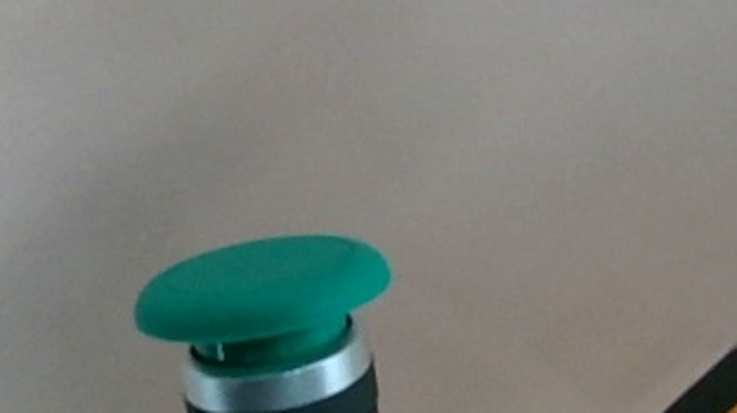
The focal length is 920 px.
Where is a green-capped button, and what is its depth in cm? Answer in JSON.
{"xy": [258, 305], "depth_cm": 13.2}
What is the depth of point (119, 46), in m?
0.372
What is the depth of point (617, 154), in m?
0.405
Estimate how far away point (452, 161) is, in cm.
39.9
